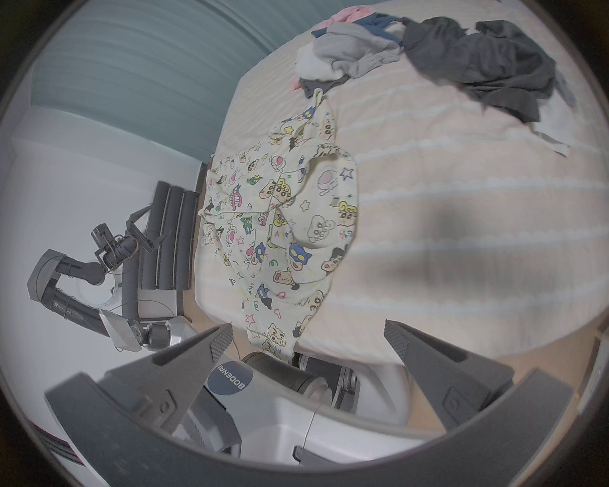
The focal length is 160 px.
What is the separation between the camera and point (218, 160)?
614mm

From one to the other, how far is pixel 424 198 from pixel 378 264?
11.0 centimetres

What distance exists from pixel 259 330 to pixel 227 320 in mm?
133

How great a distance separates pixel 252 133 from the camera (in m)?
0.47

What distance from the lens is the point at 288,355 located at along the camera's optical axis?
27.6cm

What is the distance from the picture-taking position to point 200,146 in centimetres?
166.6

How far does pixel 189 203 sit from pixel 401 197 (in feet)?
7.21

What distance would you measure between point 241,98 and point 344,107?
0.71m

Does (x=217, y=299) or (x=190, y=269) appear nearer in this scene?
(x=217, y=299)

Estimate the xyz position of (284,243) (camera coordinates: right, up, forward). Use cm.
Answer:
(-3.7, 0.0, 30.0)

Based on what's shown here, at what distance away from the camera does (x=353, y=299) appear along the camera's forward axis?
0.22 meters

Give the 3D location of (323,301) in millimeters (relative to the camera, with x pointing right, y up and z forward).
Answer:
(29, -88, 241)

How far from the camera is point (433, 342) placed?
0.05m

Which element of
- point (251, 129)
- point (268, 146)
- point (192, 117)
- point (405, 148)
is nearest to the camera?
point (405, 148)

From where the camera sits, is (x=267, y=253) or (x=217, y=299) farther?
(x=217, y=299)

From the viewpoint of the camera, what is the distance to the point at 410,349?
6.2 cm

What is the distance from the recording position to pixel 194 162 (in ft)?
6.00

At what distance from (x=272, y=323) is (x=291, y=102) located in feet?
1.88

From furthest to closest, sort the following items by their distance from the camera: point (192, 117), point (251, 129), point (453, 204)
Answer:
point (192, 117) → point (251, 129) → point (453, 204)

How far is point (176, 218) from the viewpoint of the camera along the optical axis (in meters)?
1.59

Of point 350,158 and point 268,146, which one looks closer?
point 350,158

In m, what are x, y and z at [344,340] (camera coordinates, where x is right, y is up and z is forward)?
(0.060, -0.144, 0.220)

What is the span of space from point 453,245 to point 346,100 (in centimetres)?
34.9
